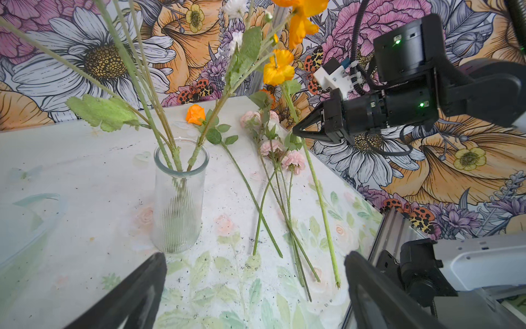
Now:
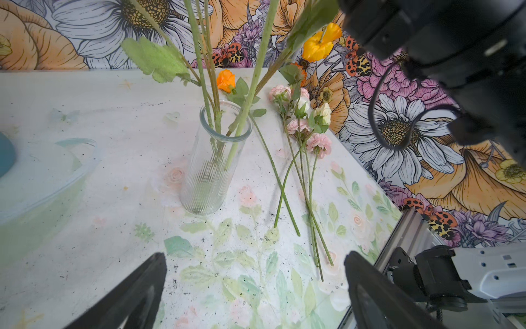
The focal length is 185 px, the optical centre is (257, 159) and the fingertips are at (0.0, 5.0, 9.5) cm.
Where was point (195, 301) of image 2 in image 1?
out of view
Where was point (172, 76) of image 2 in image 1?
[120, 124]
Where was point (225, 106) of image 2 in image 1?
[181, 142]
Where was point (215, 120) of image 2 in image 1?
[173, 157]
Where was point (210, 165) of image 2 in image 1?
[176, 201]
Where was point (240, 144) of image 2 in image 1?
[197, 178]
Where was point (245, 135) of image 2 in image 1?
[200, 168]
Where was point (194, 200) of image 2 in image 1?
[166, 239]
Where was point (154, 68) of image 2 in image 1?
[101, 119]
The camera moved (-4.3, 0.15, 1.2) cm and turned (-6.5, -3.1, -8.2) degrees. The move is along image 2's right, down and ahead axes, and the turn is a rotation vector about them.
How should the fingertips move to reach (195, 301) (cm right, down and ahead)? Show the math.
Same point in image 1: out of view, so can't triangulate
Estimated depth ~ 28.0 cm
Right of the camera ~ -9.4 cm
Down from the camera ~ 20.2 cm
From the fingertips = (right, down, depth) - fingertips = (-9.4, 20.2, 28.0) - (0.0, 5.0, 9.5) = (-9.4, 15.2, 18.5) cm
Between the fingers? no
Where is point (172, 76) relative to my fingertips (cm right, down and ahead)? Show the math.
Same point in image 1: (120, 124)
Lens distortion: small
Corrected for the turn = (120, 124) rotated by (6.5, 3.1, 8.2) degrees = (138, 85)
Disparity in x = 138 - 172 = -34 px
Pixels from centre = 138 - 257 = -119 px
Depth = (focal length * move right - pixels from centre * move ahead) / disparity = (185 * (-4.3) - (-119) * 1.2) / (-34) = (-795.5 - (-142.8)) / (-34) = -652.7 / (-34) = 19.2 cm
Right of the camera ~ -8.8 cm
Down from the camera ~ -8.1 cm
From the fingertips = (right, down, depth) - fingertips = (-8.8, -8.1, 19.2) - (0.0, 5.0, 9.5) = (-8.8, -13.1, 9.7) cm
Between the fingers? no
